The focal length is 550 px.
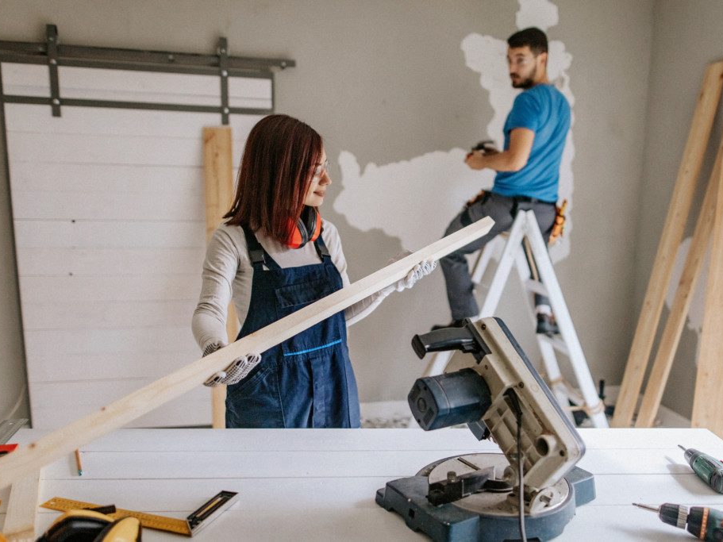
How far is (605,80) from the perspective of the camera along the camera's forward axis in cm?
294

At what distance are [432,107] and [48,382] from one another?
2304 mm

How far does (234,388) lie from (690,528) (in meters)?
1.09

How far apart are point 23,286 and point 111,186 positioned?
609 millimetres

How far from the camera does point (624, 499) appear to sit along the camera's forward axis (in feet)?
3.58

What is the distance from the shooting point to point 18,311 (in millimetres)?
2575

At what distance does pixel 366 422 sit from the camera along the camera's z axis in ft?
9.69

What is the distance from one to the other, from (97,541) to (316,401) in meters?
0.83

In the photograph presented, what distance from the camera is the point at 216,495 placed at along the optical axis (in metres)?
1.06

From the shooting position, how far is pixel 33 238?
251cm

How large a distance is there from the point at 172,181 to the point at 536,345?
2.13 metres

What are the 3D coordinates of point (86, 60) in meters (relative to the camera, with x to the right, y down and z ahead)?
(-1.22, -0.93, 2.44)

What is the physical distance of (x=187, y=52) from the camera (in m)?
2.53

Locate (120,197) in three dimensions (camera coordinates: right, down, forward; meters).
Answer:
(-1.13, -0.35, 2.57)

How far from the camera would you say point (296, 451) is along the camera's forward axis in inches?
49.4

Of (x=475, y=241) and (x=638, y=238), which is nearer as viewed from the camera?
(x=475, y=241)

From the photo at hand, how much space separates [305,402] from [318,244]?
46 cm

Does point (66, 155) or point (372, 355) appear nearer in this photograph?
point (66, 155)

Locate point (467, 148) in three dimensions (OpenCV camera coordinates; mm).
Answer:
(547, -633, 2859)

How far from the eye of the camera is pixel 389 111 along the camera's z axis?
2753 millimetres
